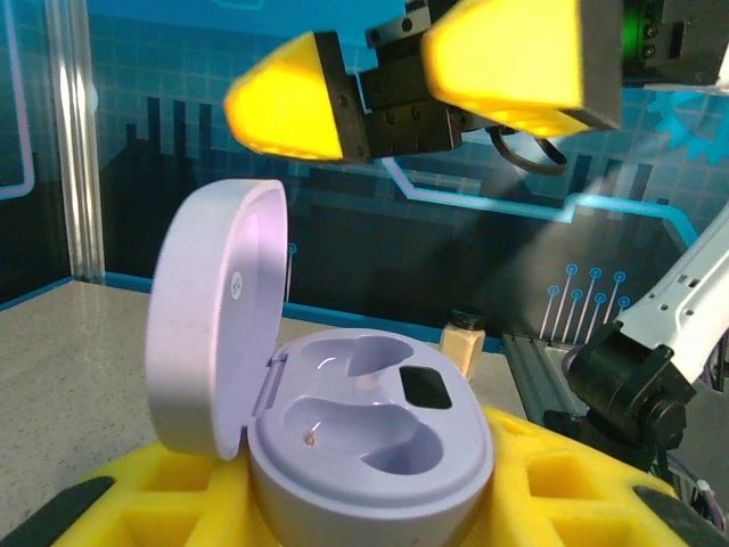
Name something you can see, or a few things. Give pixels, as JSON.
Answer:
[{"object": "open purple case", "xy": [376, 462]}]

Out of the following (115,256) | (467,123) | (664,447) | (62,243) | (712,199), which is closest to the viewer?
(467,123)

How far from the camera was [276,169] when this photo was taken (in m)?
0.697

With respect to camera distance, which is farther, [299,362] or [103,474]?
[299,362]

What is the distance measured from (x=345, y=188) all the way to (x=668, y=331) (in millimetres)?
469

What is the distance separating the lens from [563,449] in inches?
2.72

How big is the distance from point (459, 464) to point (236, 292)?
44 millimetres

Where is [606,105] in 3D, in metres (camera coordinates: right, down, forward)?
(0.067, -0.046, 0.121)

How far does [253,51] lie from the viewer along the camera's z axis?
25.53 inches

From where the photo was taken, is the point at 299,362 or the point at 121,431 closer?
the point at 299,362

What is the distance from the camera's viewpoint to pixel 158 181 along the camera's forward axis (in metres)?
0.730

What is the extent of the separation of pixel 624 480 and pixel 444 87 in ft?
0.287

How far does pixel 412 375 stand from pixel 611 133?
668mm

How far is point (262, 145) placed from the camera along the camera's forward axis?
0.603ft

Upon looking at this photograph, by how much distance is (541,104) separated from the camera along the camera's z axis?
0.110m

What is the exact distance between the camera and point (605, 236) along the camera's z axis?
663 mm

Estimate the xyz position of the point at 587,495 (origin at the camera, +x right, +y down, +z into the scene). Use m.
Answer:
(0.032, 0.032, 0.063)

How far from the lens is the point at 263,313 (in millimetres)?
93
